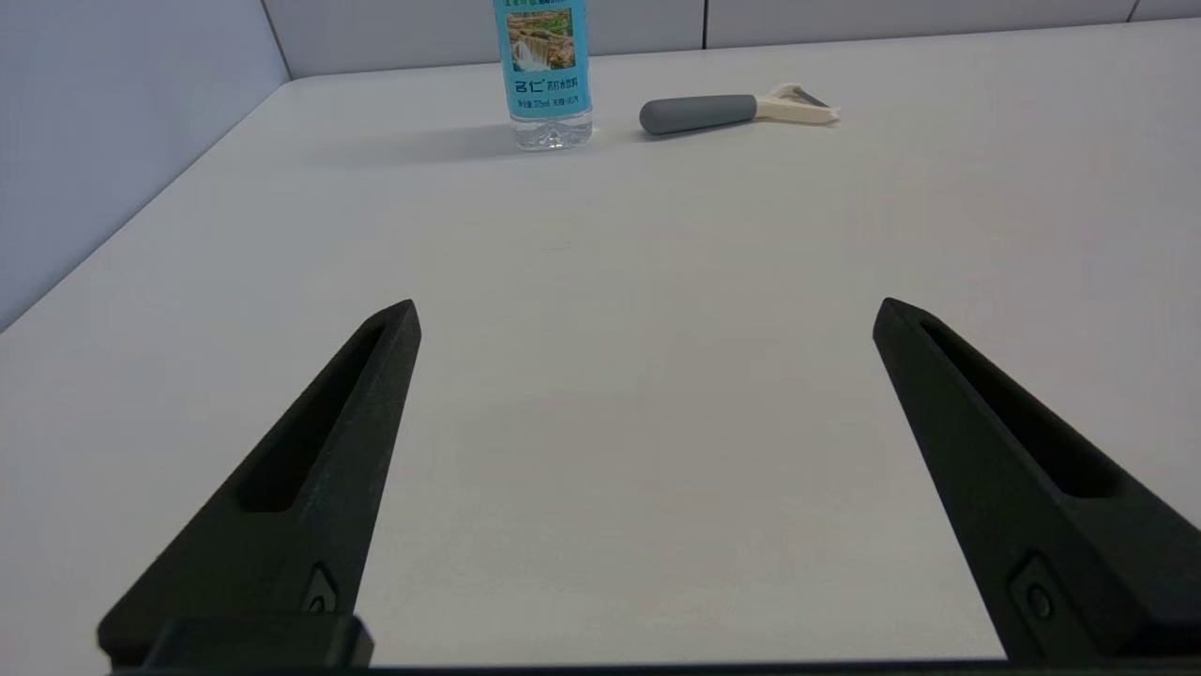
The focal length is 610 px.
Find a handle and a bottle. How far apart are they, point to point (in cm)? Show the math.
Handle: at (669, 115), depth ≈ 42.3 cm
Bottle: at (539, 83), depth ≈ 39.6 cm
Difference in the image plane ≈ 8.8 cm
Depth difference = 42.3 - 39.6 = 2.7 cm
Distance = √(difference in the image plane² + depth difference²) = √(8.8² + 2.7²) = 9.2 cm
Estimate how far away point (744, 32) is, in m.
0.585
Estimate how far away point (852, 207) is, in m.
0.346
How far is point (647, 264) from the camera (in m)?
0.314
